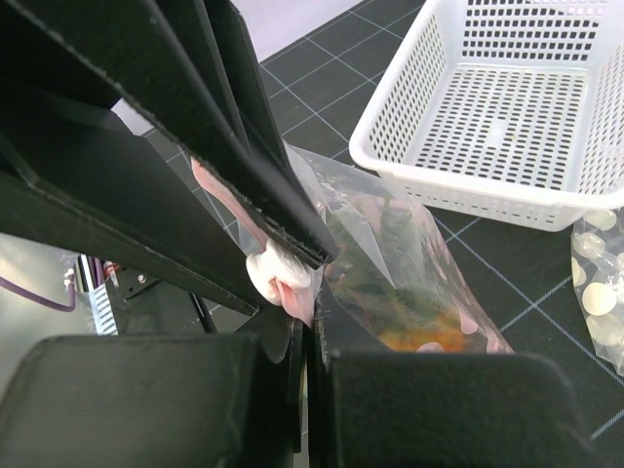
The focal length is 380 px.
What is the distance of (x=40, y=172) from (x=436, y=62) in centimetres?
57.8

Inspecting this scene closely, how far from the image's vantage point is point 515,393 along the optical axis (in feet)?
0.10

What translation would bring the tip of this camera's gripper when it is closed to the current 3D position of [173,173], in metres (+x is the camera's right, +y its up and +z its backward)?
(-0.039, 0.036, 0.035)

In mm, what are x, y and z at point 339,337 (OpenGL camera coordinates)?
(6, -22, -82)

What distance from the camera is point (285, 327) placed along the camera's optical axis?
0.09 meters

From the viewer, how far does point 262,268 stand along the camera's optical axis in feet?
0.32

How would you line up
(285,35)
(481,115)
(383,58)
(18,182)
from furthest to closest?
(285,35) → (383,58) → (481,115) → (18,182)

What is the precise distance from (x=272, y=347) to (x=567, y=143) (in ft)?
1.69

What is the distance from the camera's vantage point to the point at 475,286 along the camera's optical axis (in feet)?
1.31

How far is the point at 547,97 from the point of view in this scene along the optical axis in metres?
0.51

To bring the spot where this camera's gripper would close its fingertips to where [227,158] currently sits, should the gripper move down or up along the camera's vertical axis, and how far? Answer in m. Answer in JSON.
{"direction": "up", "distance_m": 0.033}

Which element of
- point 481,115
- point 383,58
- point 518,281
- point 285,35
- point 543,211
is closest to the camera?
point 543,211

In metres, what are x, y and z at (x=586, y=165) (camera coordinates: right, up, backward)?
(0.298, 0.075, -0.413)

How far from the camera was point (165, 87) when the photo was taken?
6.7 centimetres

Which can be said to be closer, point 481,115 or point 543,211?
point 543,211

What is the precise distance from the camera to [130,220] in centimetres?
8.2

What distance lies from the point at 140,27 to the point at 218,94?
0.03 metres

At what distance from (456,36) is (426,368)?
25.12 inches

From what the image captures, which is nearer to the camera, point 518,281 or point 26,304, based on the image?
point 518,281

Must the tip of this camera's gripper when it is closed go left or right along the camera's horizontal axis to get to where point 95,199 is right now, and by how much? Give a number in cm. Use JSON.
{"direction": "left", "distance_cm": 4.2}

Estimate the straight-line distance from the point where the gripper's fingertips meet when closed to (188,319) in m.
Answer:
0.36

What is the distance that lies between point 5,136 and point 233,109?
0.04 m

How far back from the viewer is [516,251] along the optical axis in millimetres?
408

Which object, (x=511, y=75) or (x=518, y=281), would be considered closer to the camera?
(x=518, y=281)

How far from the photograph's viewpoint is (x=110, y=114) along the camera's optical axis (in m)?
0.11

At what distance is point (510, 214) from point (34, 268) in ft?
2.22

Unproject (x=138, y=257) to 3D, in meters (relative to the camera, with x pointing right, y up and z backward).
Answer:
(-0.039, -0.005, -0.085)
